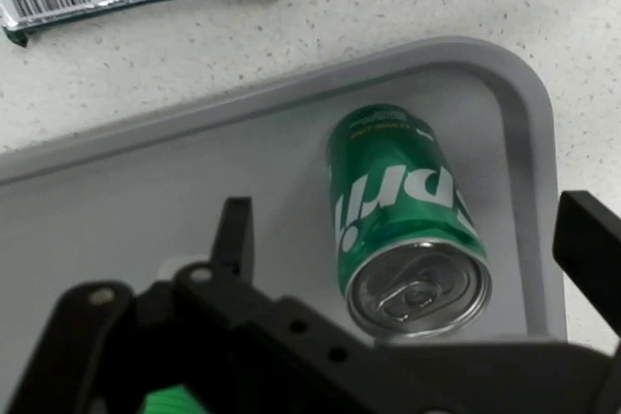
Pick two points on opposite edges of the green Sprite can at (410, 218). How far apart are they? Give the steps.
Actual size ≈ 5.3 cm
Endpoints: (334, 225), (468, 214)
Size in the image = √((468 - 334)² + (225 - 214)²) = 134 px
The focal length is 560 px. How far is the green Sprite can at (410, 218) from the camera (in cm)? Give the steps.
Depth = focal length × actual size / size in the image = 560 × 5.3 / 134 = 22.1 cm
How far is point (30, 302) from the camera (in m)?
0.349
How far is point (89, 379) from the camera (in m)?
0.085
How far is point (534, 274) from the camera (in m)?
0.337
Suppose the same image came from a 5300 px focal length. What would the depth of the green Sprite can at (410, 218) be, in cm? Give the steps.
Depth = focal length × actual size / size in the image = 5300 × 5.3 / 134 = 209.6 cm
